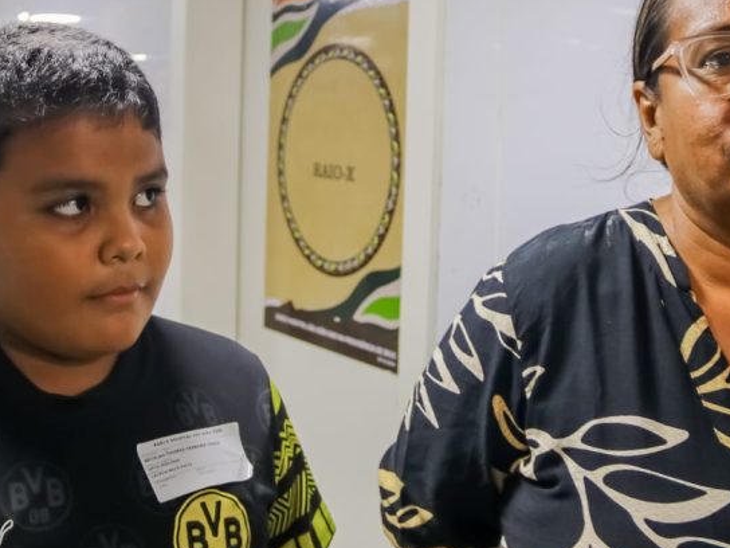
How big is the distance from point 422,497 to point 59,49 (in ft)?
2.13

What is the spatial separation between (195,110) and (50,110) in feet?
7.18

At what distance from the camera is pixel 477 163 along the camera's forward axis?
2172 mm

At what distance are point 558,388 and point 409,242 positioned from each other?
1152 millimetres

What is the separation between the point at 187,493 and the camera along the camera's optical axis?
110 centimetres

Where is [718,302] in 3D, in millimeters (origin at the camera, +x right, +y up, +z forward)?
(374, -31, 1181)

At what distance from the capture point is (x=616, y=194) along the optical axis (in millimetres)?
1865

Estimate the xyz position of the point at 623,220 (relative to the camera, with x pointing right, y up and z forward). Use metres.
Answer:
(0.29, 0.06, 1.28)

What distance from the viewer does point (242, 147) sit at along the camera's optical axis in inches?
128

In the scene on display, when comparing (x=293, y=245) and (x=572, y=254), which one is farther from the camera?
(x=293, y=245)

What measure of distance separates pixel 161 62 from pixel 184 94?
0.22m

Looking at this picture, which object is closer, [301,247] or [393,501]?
[393,501]

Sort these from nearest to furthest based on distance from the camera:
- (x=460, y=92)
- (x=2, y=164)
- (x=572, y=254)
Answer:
(x=2, y=164), (x=572, y=254), (x=460, y=92)

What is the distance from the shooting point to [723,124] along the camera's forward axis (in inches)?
43.9

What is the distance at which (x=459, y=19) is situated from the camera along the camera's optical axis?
2.21 meters

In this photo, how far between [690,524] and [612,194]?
877 millimetres

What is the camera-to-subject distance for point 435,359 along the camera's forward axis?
1332mm

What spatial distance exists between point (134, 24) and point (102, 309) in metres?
2.63

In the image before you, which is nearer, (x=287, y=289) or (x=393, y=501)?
(x=393, y=501)

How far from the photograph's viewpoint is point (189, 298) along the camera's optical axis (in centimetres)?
320

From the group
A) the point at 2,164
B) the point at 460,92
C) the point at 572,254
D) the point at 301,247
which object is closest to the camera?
the point at 2,164

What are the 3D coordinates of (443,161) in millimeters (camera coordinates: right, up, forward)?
(157, 223, 2260)

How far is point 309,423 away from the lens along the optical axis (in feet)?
9.68
